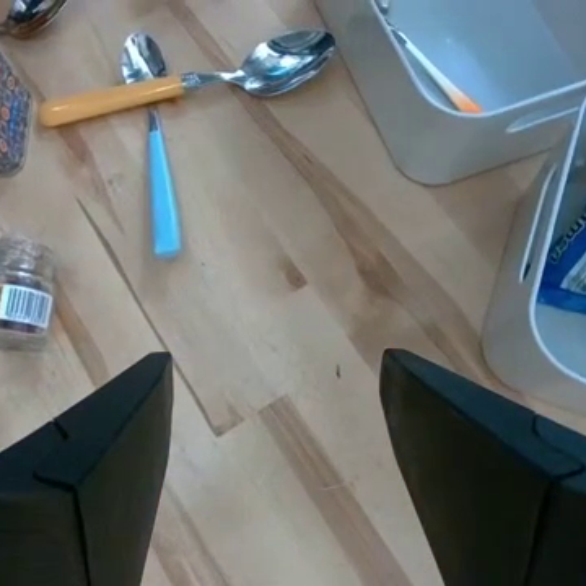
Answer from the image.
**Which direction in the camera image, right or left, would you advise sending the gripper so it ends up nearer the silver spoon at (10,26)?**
Left

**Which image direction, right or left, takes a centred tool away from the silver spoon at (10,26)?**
Right

